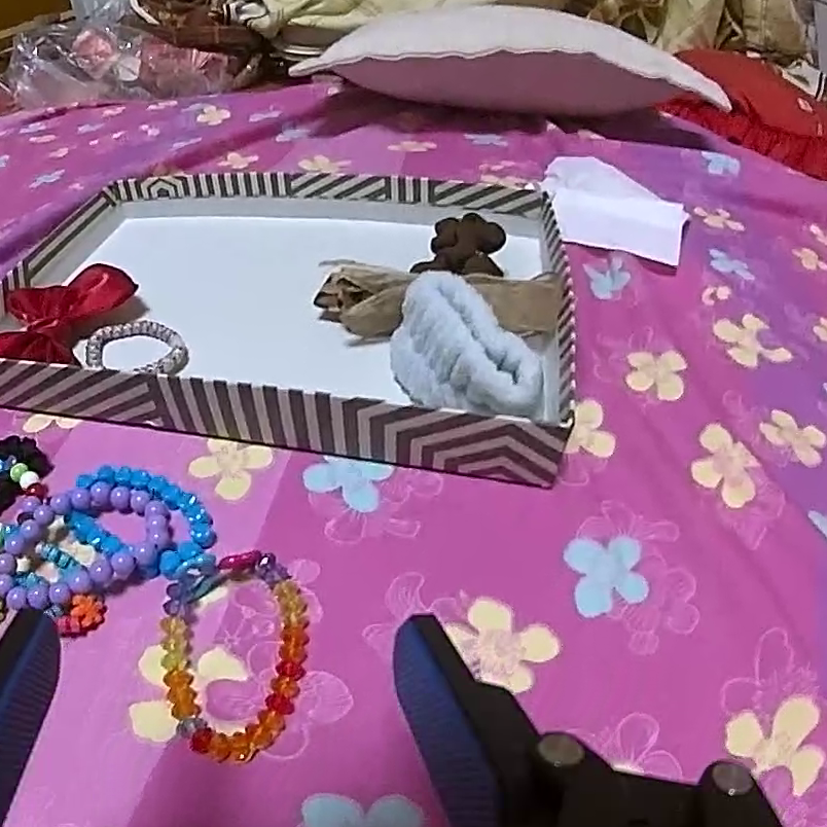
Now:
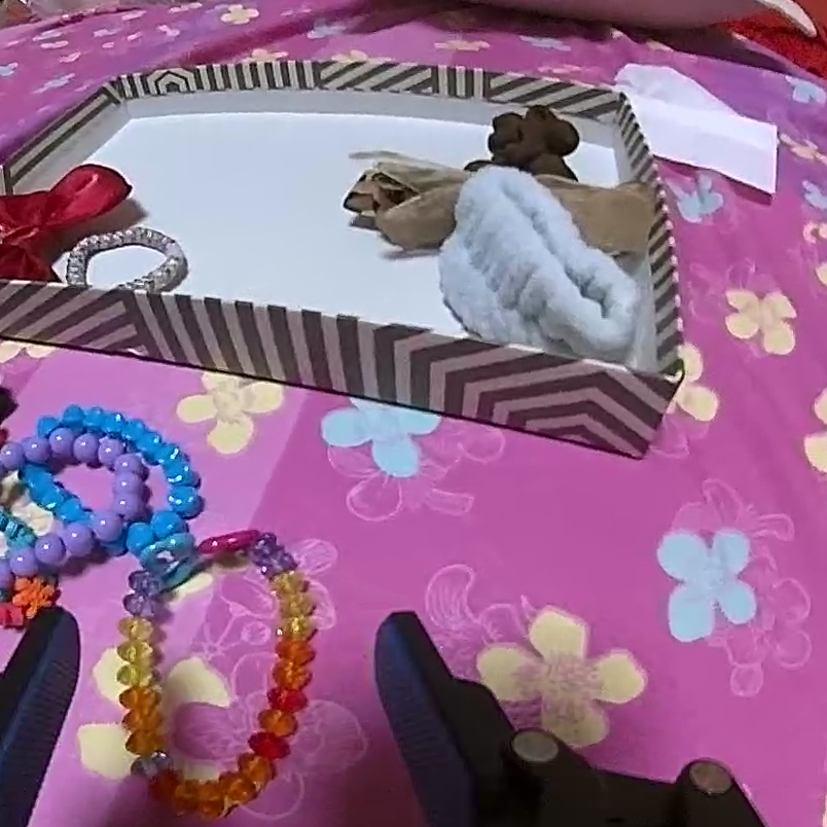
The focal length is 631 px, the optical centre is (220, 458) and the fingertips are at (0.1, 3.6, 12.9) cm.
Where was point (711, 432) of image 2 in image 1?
[608, 465]
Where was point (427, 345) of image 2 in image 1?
[382, 412]
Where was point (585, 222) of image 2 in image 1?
[505, 310]
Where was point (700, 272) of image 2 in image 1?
[606, 340]
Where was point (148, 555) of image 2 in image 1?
[180, 572]
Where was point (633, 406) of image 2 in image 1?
[538, 448]
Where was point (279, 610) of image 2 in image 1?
[280, 609]
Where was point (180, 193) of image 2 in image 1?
[178, 291]
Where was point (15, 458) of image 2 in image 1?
[64, 505]
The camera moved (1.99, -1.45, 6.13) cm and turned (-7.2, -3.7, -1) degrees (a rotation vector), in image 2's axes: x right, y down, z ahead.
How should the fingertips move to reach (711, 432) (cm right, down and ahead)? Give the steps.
Match in image 1: (608, 465)
Lens distortion: too large to triangulate
Depth by eye ≈ 16.6 cm
Right of the camera ≈ 16.7 cm
Down from the camera ≈ -0.9 cm
Offset = (right, down, depth) − fingertips = (16.7, -0.9, 16.6) − (0.1, 3.6, 12.9) = (16.6, -4.5, 3.7) cm
If I closed now, would that point be between the fingertips? no
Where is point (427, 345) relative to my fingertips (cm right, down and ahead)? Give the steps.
Match in image 1: (382, 412)
Lens distortion: too large to triangulate
Depth by eye ≈ 17.2 cm
Right of the camera ≈ 5.9 cm
Down from the camera ≈ -3.3 cm
Offset = (right, down, depth) − fingertips = (5.9, -3.3, 17.2) − (0.1, 3.6, 12.9) = (5.8, -6.9, 4.3) cm
If I closed now, would that point be between the fingertips? no
